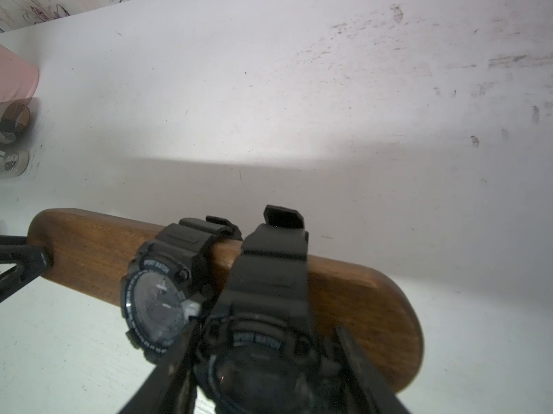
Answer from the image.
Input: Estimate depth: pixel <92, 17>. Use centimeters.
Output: About 35.9 cm from the camera.
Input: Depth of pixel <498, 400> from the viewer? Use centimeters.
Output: It's 14.5 cm away.
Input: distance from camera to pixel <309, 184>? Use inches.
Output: It's about 8.0 in away.
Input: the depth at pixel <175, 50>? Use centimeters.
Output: It's about 28.7 cm away.
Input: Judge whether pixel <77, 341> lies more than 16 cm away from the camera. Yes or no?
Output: yes
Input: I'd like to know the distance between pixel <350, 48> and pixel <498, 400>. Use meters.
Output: roughly 0.265 m
